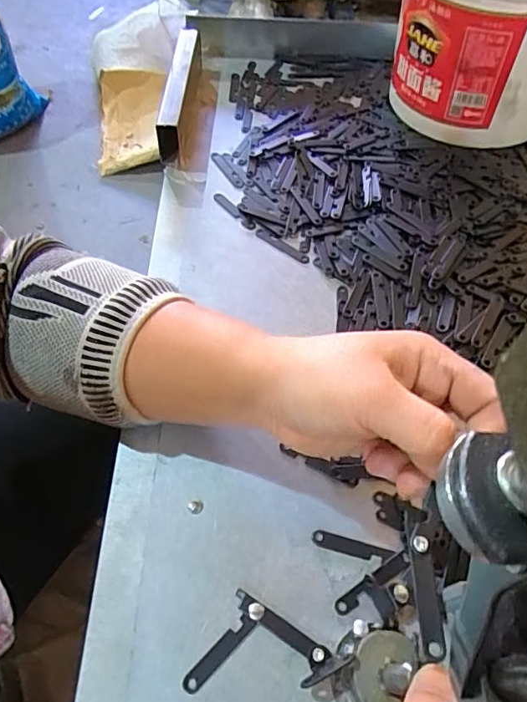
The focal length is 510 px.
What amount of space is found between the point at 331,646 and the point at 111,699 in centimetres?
11.1

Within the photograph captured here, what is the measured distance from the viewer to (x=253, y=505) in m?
0.299

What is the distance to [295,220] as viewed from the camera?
429mm

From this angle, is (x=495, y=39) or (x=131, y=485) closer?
(x=131, y=485)

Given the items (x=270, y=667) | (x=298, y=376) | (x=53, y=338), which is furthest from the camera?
(x=53, y=338)

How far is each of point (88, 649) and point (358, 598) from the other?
142 millimetres

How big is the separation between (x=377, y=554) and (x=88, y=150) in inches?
68.33

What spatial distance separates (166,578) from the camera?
277 mm

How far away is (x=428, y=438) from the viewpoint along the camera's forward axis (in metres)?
0.201

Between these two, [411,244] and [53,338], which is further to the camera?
[411,244]

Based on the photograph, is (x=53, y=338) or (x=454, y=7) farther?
(x=454, y=7)

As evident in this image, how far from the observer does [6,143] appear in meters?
1.704

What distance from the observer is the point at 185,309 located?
11.21 inches

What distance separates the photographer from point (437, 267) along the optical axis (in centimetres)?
39.9

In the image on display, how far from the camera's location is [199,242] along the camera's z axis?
41.4 cm

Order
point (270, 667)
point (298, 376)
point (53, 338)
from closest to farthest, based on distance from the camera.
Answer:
point (298, 376) < point (270, 667) < point (53, 338)

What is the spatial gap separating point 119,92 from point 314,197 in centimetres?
166.3

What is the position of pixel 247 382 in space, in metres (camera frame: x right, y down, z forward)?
(-0.008, 0.015, 0.248)

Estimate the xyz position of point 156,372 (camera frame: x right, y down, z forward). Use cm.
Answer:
(-5.7, 1.1, 27.3)

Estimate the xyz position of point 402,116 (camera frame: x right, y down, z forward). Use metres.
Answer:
(0.138, -0.233, 0.506)

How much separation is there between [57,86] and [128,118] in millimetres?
336

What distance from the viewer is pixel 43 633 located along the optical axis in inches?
19.72

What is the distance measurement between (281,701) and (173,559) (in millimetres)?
88
